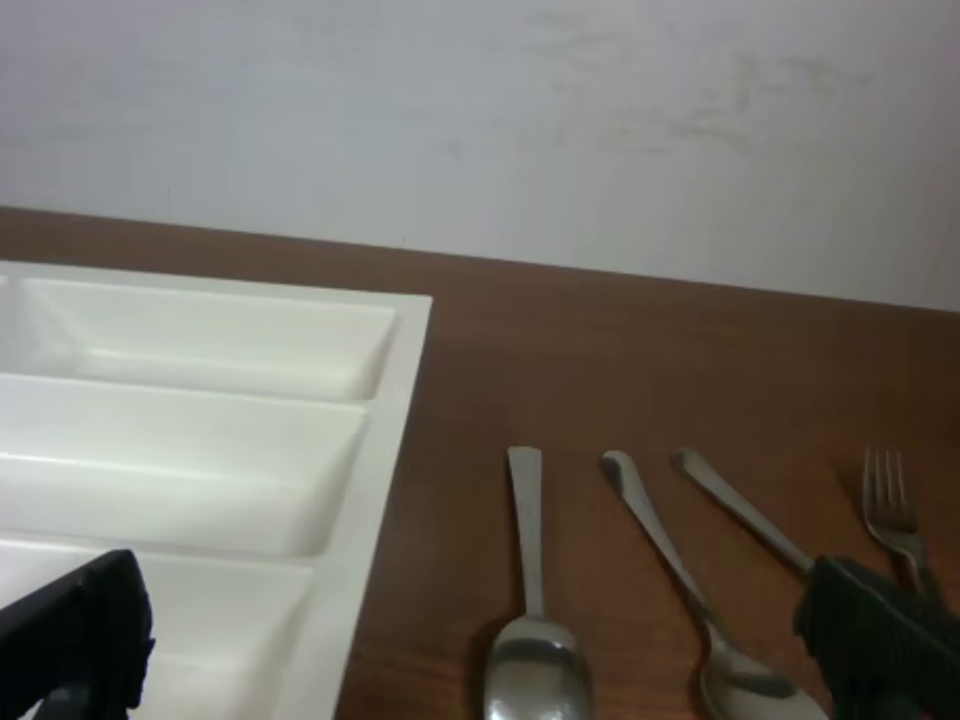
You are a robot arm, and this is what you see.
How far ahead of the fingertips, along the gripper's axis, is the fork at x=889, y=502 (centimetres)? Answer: roughly 23.0 centimetres
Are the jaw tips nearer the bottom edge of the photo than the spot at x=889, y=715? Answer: no
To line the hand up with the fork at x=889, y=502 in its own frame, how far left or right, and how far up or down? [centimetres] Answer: 22.5 centimetres right, then 16.4 centimetres down
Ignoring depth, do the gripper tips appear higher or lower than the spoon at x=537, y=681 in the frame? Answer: higher
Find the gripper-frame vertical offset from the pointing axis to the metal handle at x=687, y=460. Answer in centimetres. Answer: 15.5 centimetres down
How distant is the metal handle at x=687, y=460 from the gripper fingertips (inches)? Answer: roughly 12.7 inches
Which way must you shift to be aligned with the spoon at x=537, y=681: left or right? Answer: right
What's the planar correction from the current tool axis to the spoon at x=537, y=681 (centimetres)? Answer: 2.4 centimetres right, then 15.6 centimetres down
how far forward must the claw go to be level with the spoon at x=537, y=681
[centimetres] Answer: roughly 11.1 centimetres
